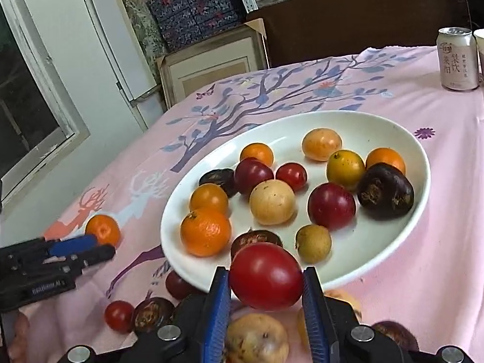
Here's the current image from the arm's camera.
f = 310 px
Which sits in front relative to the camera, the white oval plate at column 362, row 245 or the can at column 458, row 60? The white oval plate.
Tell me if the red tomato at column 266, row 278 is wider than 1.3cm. Yes.
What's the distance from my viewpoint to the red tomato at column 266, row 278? Approx. 11.2cm.
